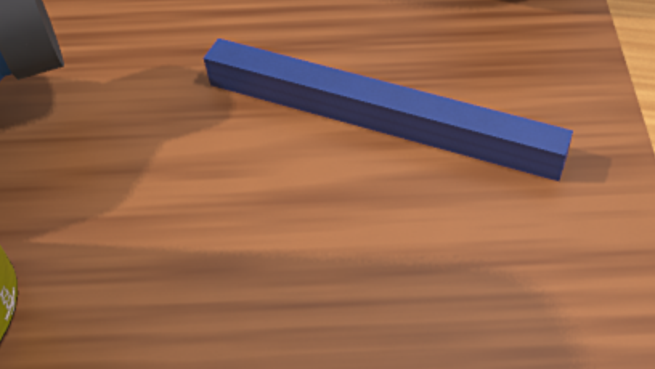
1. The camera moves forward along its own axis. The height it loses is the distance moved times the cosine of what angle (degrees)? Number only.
38
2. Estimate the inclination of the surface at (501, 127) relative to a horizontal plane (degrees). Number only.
0
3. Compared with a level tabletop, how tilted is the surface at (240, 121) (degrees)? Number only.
0
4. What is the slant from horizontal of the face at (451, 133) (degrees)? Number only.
89
